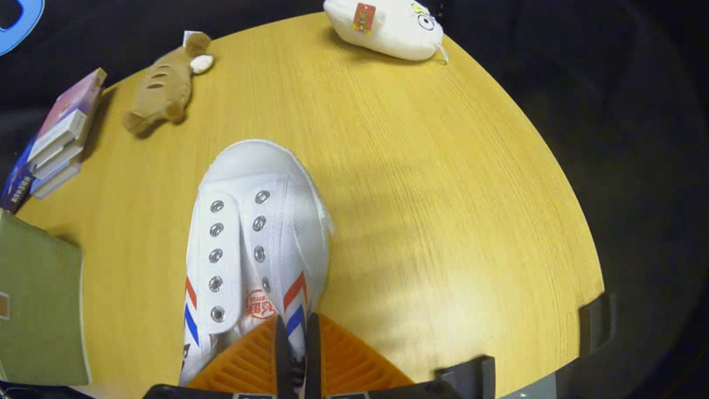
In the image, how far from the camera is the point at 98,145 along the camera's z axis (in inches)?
15.42

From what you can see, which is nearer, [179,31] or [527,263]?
[527,263]

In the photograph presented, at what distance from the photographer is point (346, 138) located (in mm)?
334

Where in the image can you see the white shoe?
[253,245]

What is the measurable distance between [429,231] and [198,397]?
0.813 feet

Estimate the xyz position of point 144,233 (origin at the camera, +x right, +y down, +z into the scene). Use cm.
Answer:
(-26.6, 5.0, 29.5)

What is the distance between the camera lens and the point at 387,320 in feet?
0.770

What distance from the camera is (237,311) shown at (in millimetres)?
121

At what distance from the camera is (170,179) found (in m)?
0.330

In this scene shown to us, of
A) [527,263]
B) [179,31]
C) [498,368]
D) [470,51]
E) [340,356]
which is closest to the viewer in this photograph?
[340,356]

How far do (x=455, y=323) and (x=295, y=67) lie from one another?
45.4cm

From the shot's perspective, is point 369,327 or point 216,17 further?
point 216,17

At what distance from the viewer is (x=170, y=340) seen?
229 mm

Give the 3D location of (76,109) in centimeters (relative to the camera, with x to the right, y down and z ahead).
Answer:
(-49.3, -19.9, 31.1)

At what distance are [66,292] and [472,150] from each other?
57.6 centimetres

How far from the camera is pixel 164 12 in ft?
1.356

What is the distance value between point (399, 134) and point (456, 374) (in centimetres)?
29.3

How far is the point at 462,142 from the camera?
1.038ft
